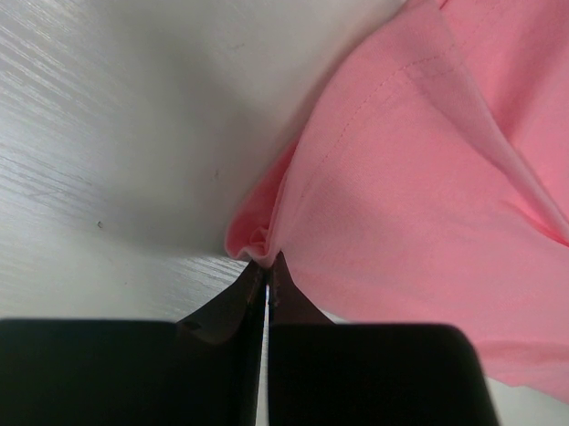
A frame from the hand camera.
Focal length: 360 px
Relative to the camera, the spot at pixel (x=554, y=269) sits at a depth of 8.8 inches.
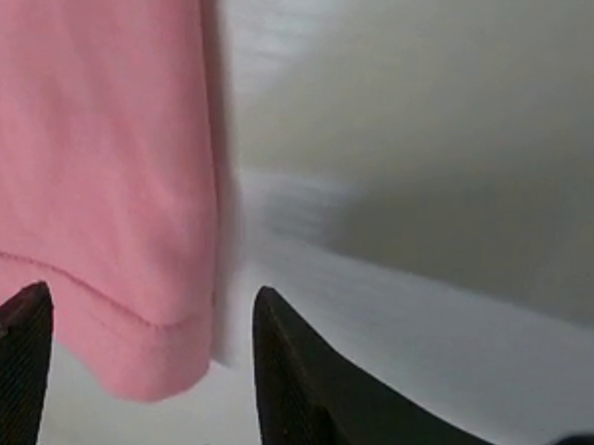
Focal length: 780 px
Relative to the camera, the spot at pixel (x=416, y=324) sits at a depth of 6.3 inches.
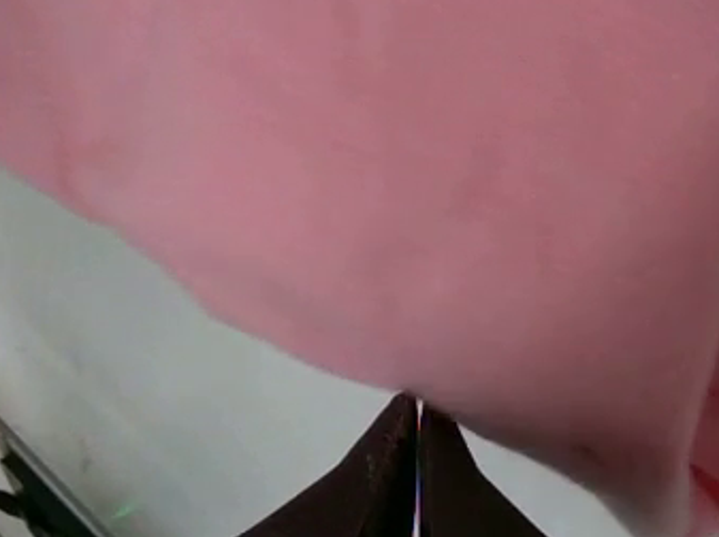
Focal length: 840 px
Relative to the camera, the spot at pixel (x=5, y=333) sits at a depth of 18.0 inches.
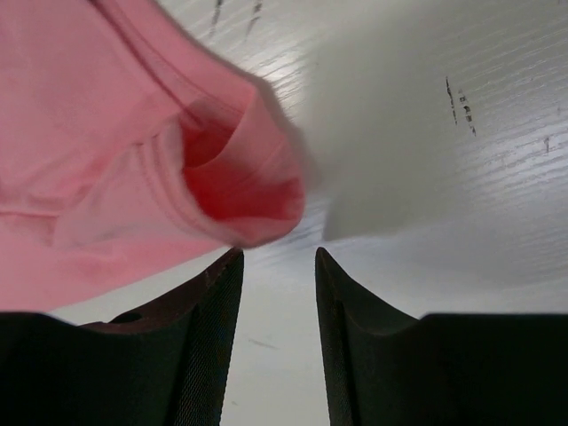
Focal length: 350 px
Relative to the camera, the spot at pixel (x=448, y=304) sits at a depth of 6.3 inches.
